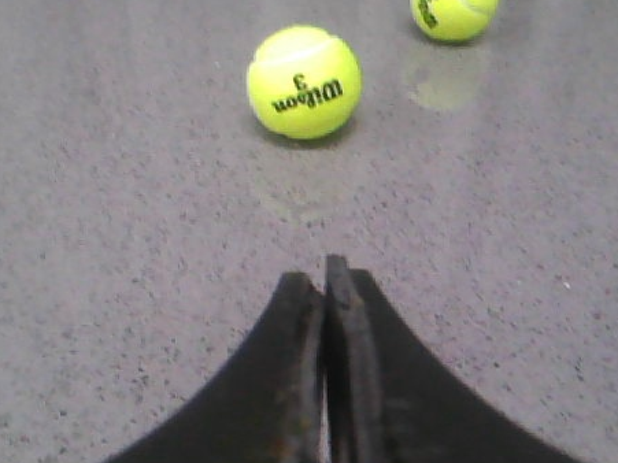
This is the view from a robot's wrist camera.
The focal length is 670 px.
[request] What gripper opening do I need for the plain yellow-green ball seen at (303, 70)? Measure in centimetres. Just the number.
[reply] 6.6
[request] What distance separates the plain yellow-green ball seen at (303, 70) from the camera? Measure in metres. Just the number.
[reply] 0.371
